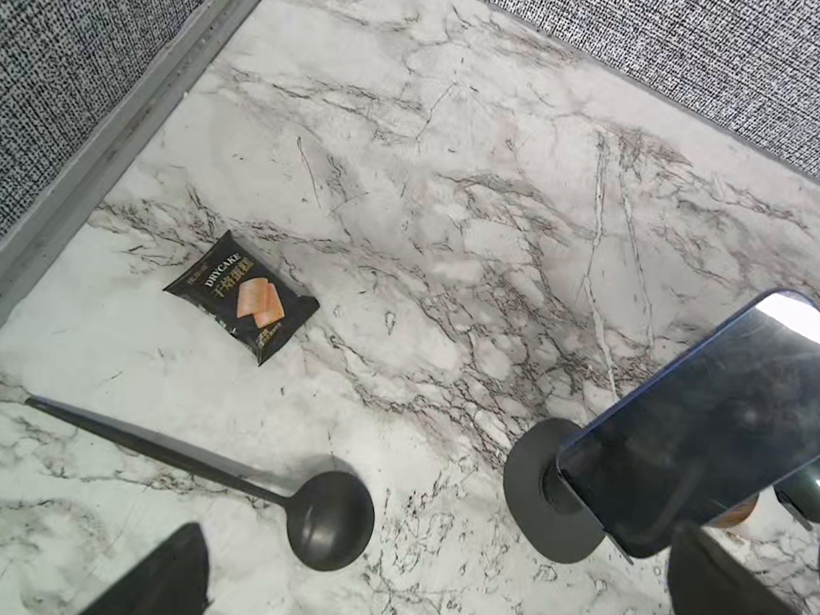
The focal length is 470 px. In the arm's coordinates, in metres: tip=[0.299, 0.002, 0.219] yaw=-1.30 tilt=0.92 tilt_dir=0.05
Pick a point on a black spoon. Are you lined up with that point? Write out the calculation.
Black spoon: pixel (329, 509)
Going straight down, the gripper lands at: (337, 518)
Offset right in the image ~ -0.005 m
Offset up in the image ~ 0.004 m
Image right, in the arm's axes = (cos(yaw), sin(yaw)) = (cos(-1.30), sin(-1.30)) = (0.267, -0.964)
Image up, in the arm's axes = (-sin(yaw), cos(yaw)) = (0.964, 0.267)
Move = offset right * image right + offset up * image up = -0.005 * (0.267, -0.964) + 0.004 * (0.964, 0.267) = (0.003, 0.006) m
New position = tip + move = (0.299, 0.002) + (0.003, 0.006) = (0.302, 0.008) m
Distance to move = sqrt(0.003**2 + 0.006**2) = 0.007 m
Lined up (within 0.02 m)? 0.007 < 0.02, so yes
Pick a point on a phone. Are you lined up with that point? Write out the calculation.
Phone: pixel (770, 392)
Going straight down, the gripper lands at: (337, 518)
Offset right in the image ~ 0.182 m
Offset up in the image ~ 0.050 m
Image right, in the arm's axes = (cos(yaw), sin(yaw)) = (cos(-1.30), sin(-1.30)) = (0.267, -0.964)
Image up, in the arm's axes = (-sin(yaw), cos(yaw)) = (0.964, 0.267)
Move = offset right * image right + offset up * image up = 0.182 * (0.267, -0.964) + 0.050 * (0.964, 0.267) = (0.097, -0.162) m
New position = tip + move = (0.299, 0.002) + (0.097, -0.162) = (0.396, -0.160) m
Distance to move = sqrt(0.097**2 + (-0.162)**2) = 0.189 m
Lined up (within 0.02 m)? 0.189 >= 0.02, so no
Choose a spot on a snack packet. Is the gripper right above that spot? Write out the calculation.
Snack packet: pixel (228, 283)
Going straight down, the gripper lands at: (337, 518)
Offset right in the image ~ -0.077 m
Offset up in the image ~ 0.123 m
Image right, in the arm's axes = (cos(yaw), sin(yaw)) = (cos(-1.30), sin(-1.30)) = (0.267, -0.964)
Image up, in the arm's axes = (-sin(yaw), cos(yaw)) = (0.964, 0.267)
Move = offset right * image right + offset up * image up = -0.077 * (0.267, -0.964) + 0.123 * (0.964, 0.267) = (0.098, 0.107) m
New position = tip + move = (0.299, 0.002) + (0.098, 0.107) = (0.397, 0.109) m
Distance to move = sqrt(0.098**2 + 0.107**2) = 0.145 m
Lined up (within 0.02 m)? 0.145 >= 0.02, so no
